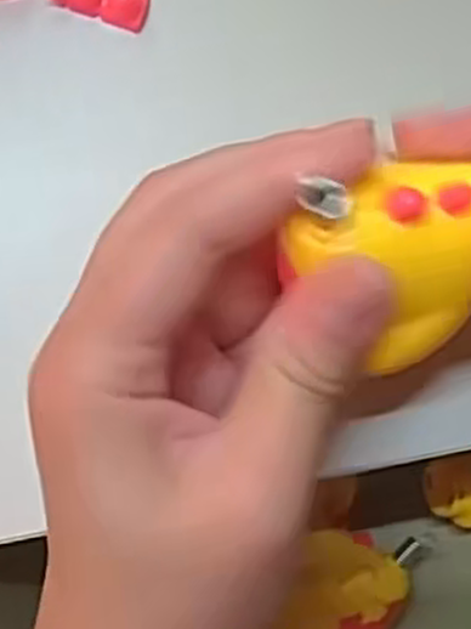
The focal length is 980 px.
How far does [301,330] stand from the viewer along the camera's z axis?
206 mm

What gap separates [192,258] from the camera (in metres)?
0.20

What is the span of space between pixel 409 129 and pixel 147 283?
7.2 cm

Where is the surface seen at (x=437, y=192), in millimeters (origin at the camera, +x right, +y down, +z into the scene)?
(42, -25, 214)

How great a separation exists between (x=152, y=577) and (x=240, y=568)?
1.9cm

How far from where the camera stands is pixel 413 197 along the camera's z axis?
21.2 cm

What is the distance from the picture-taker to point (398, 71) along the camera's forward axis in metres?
0.29

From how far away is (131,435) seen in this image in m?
0.20

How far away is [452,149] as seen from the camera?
21.7cm

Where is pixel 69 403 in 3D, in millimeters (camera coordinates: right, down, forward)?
(-36, 19, 206)

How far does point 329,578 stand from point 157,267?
211 millimetres

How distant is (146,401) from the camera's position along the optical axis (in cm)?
20.6

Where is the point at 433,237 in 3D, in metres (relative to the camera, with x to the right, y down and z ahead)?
(0.042, -0.016, 0.213)

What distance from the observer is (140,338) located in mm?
204

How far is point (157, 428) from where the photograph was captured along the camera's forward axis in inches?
8.16

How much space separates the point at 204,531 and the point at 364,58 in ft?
0.50

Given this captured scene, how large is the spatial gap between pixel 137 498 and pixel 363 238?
72 millimetres
